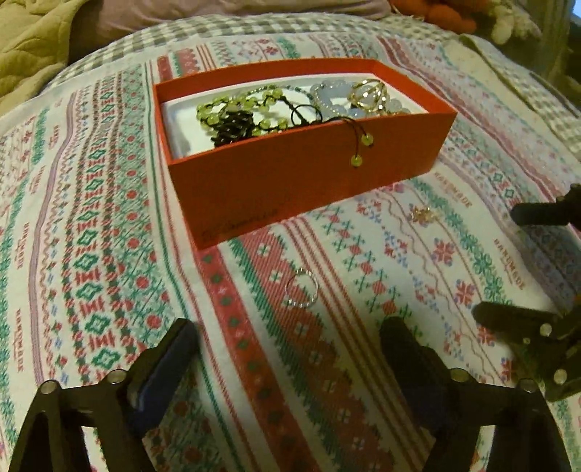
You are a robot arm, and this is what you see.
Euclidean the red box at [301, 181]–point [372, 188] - 60 mm.
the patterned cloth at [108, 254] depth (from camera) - 120 mm.
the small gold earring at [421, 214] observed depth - 154 mm.
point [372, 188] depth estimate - 159 mm.
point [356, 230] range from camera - 143 mm.
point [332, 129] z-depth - 106 mm.
